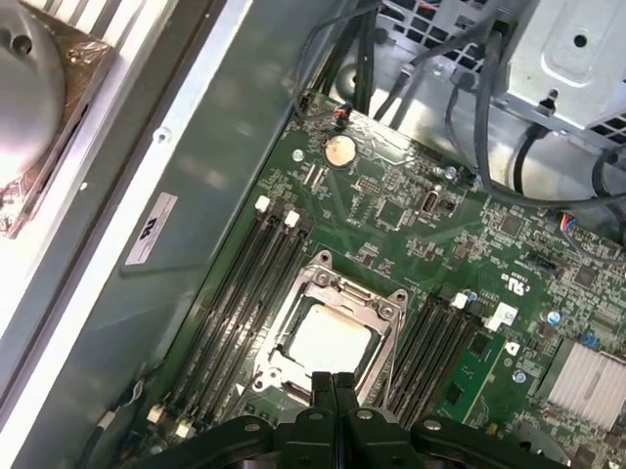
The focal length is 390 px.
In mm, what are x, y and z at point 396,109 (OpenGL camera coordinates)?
(60, 90, -271)

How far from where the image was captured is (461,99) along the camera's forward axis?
10.60 inches

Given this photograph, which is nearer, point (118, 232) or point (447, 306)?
point (118, 232)

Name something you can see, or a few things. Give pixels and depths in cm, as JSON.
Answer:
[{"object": "green motherboard", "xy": [411, 209], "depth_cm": 25.4}, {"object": "cpu cover", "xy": [337, 285], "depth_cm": 24.9}]

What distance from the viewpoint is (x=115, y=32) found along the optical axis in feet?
0.932

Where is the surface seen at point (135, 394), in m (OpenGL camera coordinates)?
(-0.105, -0.094, -0.232)

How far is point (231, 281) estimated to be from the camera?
0.832ft

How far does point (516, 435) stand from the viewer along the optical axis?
8.77 inches

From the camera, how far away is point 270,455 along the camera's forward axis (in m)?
0.103

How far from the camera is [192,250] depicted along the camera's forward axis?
20.6 cm

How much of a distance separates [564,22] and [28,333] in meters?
0.239

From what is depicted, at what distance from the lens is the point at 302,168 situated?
256mm

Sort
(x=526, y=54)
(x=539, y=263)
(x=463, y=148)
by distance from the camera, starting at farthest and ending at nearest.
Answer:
(x=463, y=148) → (x=539, y=263) → (x=526, y=54)

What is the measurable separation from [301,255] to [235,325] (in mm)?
62

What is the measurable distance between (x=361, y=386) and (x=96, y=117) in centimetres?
26.8

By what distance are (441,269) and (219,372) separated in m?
0.160

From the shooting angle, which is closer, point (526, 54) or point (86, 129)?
point (526, 54)

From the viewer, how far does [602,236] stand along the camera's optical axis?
252mm
